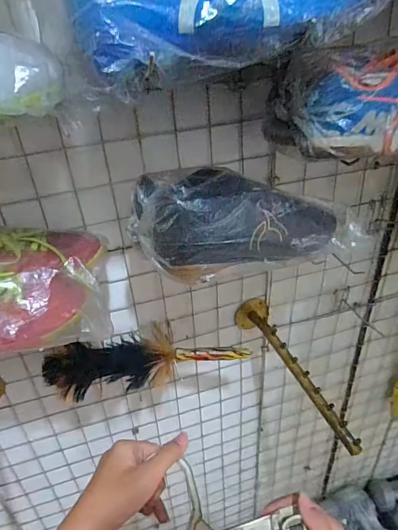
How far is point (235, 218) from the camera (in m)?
0.387
